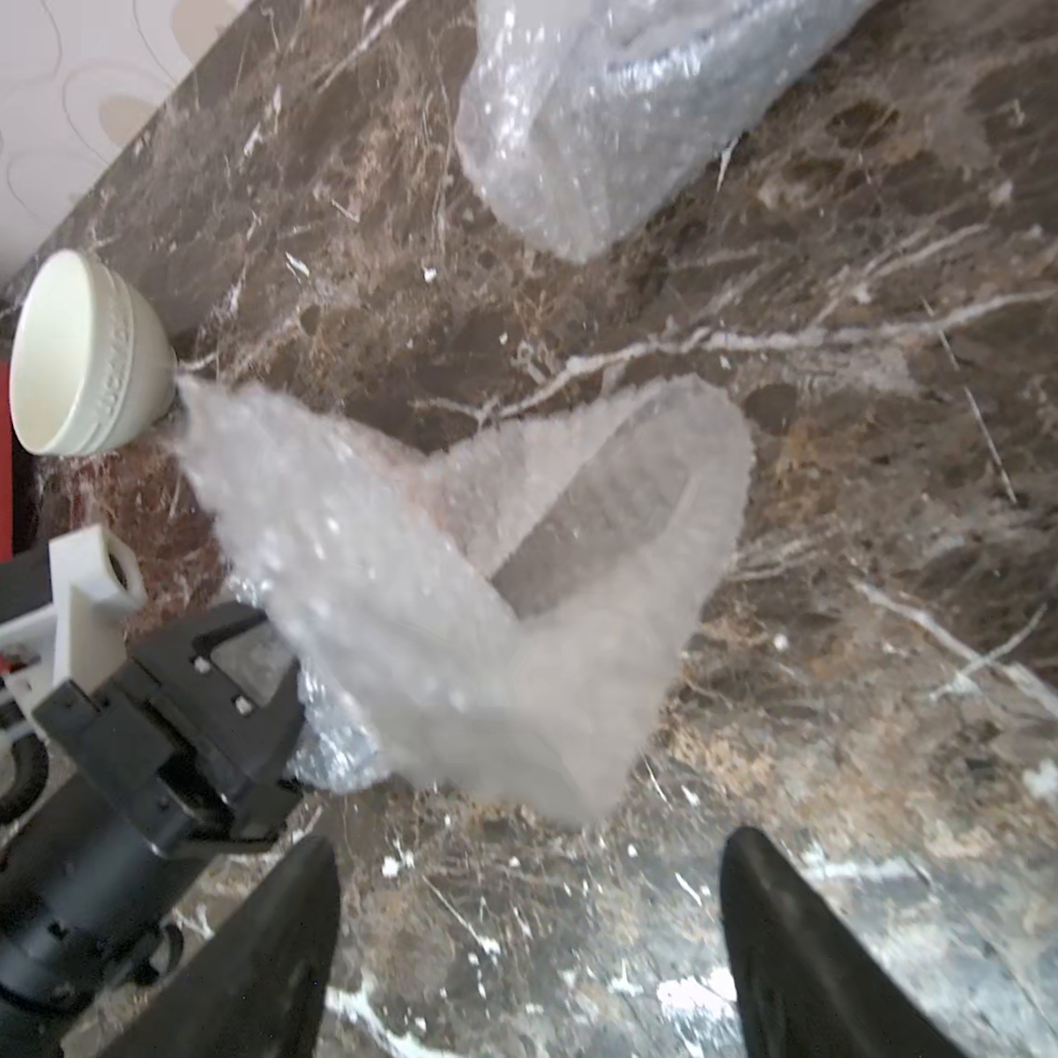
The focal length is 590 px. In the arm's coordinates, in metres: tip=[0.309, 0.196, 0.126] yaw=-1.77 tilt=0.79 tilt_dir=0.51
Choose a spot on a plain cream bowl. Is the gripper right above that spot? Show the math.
Plain cream bowl: at (94, 358)
Where the gripper would land: (731, 732)
Offset right in the picture ≈ -0.320 m
Offset up in the picture ≈ 0.159 m
Picture right, in the arm's axes = (cos(yaw), sin(yaw)) = (cos(-1.77), sin(-1.77)) = (-0.198, -0.980)
Picture up, in the arm's axes = (-sin(yaw), cos(yaw)) = (0.980, -0.198)
Move = offset right × picture right + offset up × picture up = -0.320 × (-0.198, -0.980) + 0.159 × (0.980, -0.198) = (0.219, 0.282) m
Target = tip + move = (0.309, 0.196) + (0.219, 0.282) = (0.528, 0.478) m
Distance to move = √(0.219² + 0.282²) = 0.357 m
Lined up (within 0.02 m)? 0.357 ≥ 0.02, so no
